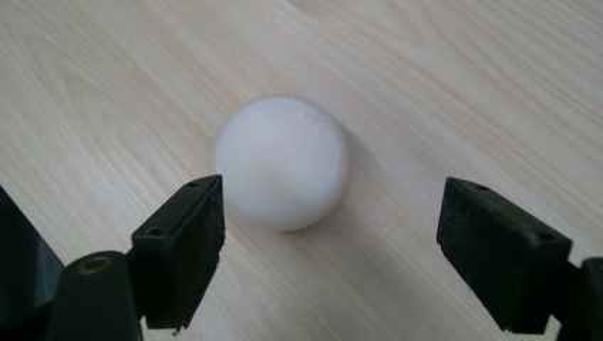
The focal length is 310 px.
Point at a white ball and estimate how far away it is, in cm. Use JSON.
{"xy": [282, 147], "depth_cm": 14.1}
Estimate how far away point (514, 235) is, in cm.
6.8
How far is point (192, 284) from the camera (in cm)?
7.4
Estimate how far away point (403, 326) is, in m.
0.16
